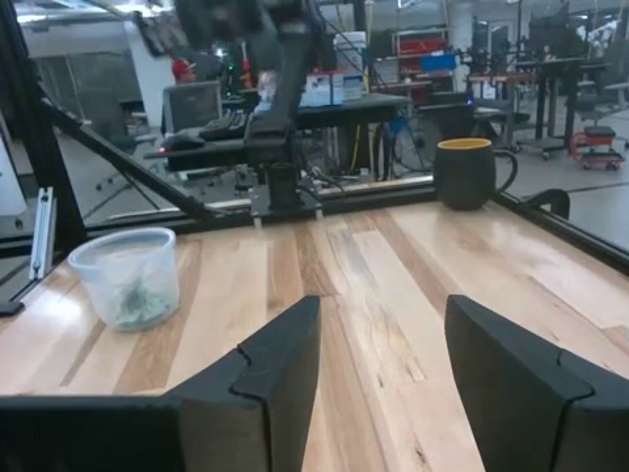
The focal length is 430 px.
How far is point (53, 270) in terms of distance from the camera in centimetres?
65.4

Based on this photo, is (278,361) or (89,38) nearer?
(278,361)

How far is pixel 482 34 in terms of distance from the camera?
11.883 ft

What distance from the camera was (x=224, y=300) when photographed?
1.669 feet

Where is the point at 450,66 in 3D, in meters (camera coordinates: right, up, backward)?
(1.086, 1.355, -3.329)

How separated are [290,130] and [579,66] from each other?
4.026 meters

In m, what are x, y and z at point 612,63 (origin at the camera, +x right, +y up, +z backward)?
(2.685, 1.555, -3.627)

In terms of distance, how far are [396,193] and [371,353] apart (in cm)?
46.8

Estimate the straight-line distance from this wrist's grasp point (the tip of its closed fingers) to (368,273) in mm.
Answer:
436

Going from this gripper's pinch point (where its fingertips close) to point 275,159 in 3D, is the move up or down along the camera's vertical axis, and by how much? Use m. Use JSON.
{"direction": "up", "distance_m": 0.146}

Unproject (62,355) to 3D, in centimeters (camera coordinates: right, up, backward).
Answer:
(-24.8, -11.8, -43.6)

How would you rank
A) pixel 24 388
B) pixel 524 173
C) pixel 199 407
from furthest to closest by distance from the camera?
1. pixel 524 173
2. pixel 24 388
3. pixel 199 407

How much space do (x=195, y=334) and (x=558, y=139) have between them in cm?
422.9

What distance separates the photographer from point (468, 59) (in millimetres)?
3613

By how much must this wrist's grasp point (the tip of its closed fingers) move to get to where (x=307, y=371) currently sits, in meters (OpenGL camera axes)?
(-0.020, -0.008, 0.022)

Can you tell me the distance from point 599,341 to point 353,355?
0.222 metres

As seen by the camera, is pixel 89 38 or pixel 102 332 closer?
pixel 102 332

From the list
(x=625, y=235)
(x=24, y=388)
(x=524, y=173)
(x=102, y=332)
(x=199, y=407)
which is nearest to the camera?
(x=199, y=407)

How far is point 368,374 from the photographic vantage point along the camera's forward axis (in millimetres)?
361

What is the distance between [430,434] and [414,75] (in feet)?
11.296

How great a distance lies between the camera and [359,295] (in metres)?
0.488

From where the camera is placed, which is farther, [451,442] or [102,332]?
[102,332]

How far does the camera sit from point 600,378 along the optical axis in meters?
0.062

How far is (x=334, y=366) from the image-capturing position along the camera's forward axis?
376mm

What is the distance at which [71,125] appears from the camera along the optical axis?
0.699 m

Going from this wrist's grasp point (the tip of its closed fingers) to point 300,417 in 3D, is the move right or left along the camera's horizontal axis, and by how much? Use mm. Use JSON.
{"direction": "left", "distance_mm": 21}

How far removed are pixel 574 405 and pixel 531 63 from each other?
14.131ft
